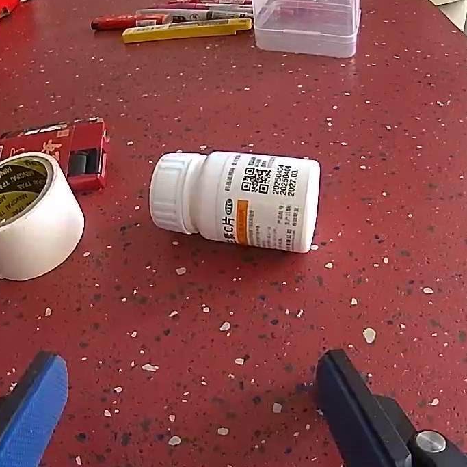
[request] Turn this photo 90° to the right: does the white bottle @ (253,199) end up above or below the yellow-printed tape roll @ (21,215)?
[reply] below
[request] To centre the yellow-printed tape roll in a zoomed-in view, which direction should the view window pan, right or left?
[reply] left
